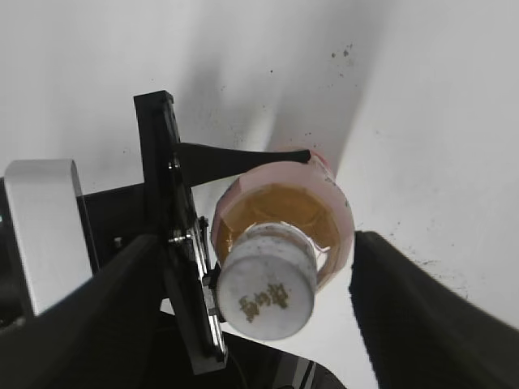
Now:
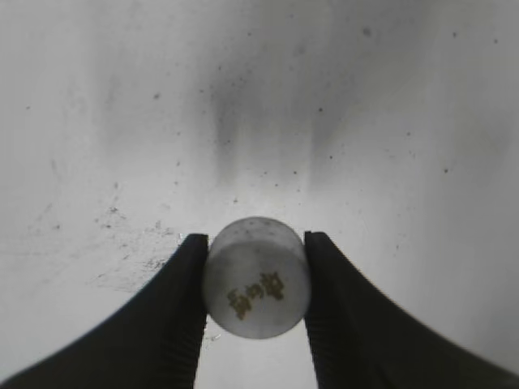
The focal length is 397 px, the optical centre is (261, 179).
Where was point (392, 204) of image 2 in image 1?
out of view
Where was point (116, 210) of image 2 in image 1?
[393, 235]
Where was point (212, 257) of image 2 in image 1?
on the gripper
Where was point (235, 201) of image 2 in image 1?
[454, 246]
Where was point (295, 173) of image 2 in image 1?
[488, 240]
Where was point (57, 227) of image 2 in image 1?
hidden
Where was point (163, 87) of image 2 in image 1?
[443, 188]
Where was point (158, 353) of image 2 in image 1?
on the gripper
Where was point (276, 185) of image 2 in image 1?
[476, 244]
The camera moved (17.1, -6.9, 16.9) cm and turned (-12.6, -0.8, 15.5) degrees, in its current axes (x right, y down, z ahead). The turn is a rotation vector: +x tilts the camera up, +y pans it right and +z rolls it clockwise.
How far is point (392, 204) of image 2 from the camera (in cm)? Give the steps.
Same point in image 1: out of view, so can't triangulate
Depth ≈ 15.1 cm
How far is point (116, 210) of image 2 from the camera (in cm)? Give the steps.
Same point in image 1: (393, 235)
Lens distortion: small
Without the rotation = (393, 235) rotated by (12.6, 0.8, -15.5) degrees = (398, 110)
Shift in x = 398 - 116 = 282 px
Pixels from centre = 398 - 261 = 137 px
Depth = (focal length × move right - pixels from centre × move ahead) / shift = (397 × 17.1 - 137 × 16.9) / 282 = (6788.7 - 2315.3) / 282 = 4473.4 / 282 = 15.9 cm
